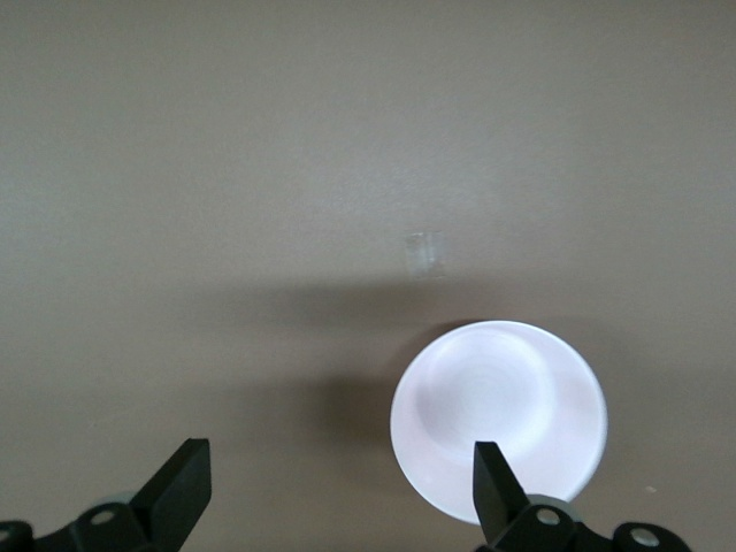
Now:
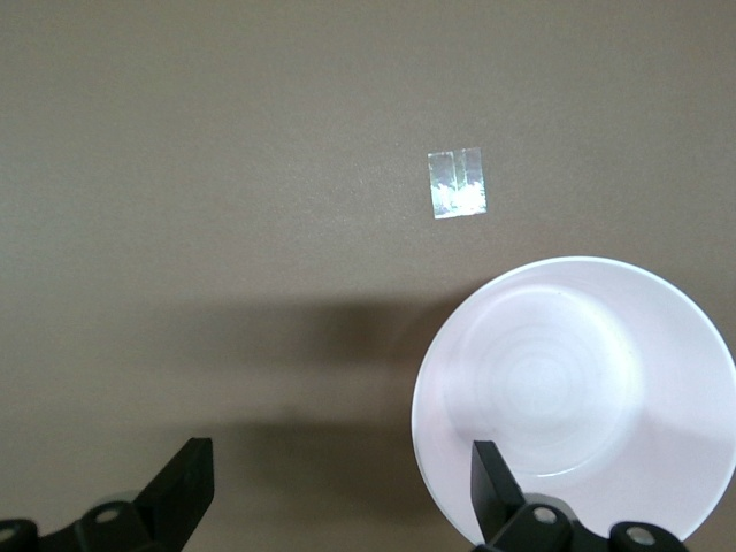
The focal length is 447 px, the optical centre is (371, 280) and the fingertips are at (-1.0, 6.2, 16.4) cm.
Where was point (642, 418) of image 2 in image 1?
[553, 421]
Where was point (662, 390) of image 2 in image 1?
[567, 406]
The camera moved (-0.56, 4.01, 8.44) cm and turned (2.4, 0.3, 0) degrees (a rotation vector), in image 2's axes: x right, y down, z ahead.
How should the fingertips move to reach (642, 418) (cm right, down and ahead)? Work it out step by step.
Same point in image 1: (553, 421)
Lens distortion: small
With the camera's turn undone = (553, 421) rotated by (-2.4, -0.3, 0) degrees = (553, 442)
Parallax in x = 553 - 642 = -89 px
Pixels from centre = 553 - 371 = 182 px
Depth = (focal length · move right - pixels from centre · move ahead) / parallax = (447 · (-0.56) - 182 · 8.44) / (-89) = (-250.32 - 1536.08) / (-89) = -1786.4 / (-89) = 20.1 cm
Right of the camera = (x - centre x) · depth / focal length = (642 - 371) · 20.1 / 447 = 12.2 cm
Down from the camera = (y - centre y) · depth / focal length = (418 - 280) · 20.1 / 447 = 6.2 cm
Offset = (right, down, depth) - fingertips = (12.2, 6.2, 20.1) - (-1.0, 6.2, 16.4) = (13.2, 0.0, 3.7) cm
Between the fingers? no
